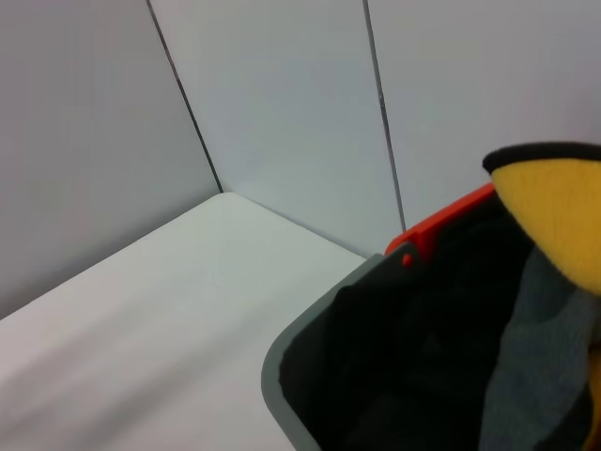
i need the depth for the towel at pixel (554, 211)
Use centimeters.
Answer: around 23.4 centimeters
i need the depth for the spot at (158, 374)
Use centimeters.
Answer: around 58.4 centimeters
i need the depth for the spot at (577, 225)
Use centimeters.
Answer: around 22.5 centimeters
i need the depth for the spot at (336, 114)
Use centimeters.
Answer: around 54.9 centimeters
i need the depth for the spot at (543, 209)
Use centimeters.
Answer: around 23.8 centimeters
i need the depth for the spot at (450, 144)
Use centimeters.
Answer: around 45.1 centimeters
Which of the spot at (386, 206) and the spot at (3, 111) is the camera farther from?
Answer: the spot at (3, 111)
